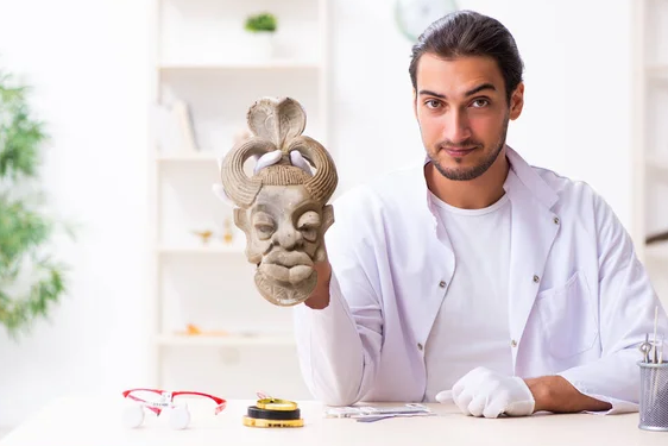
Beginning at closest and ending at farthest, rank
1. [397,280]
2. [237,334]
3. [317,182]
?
[317,182]
[397,280]
[237,334]

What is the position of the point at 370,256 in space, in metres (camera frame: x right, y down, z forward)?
(0.07, 0.07, 2.10)

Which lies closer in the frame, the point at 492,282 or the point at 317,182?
the point at 317,182

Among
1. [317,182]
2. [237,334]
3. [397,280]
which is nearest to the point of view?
[317,182]

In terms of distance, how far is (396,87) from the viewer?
4.38 metres

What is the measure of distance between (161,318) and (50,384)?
65 centimetres

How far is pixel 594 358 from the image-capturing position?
2054mm

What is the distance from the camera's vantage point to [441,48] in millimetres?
2026

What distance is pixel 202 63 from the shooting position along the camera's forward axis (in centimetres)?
423

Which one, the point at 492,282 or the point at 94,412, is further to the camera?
the point at 492,282

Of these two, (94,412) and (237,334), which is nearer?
(94,412)

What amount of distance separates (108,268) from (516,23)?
204 cm

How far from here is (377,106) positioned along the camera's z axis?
4387mm

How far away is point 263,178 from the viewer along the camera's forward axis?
161 centimetres

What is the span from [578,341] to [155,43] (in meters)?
2.62

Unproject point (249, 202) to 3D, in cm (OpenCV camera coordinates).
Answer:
(-13, -3, 159)

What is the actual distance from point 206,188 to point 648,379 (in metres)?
3.02

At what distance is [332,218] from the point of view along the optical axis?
1.64 m

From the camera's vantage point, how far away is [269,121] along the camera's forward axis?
168 centimetres

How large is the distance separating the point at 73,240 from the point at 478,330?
283 centimetres

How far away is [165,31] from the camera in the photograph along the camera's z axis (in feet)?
14.4

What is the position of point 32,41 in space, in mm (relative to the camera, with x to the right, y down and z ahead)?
(-1318, -795, 4540)

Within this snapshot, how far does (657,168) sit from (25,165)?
2637 millimetres
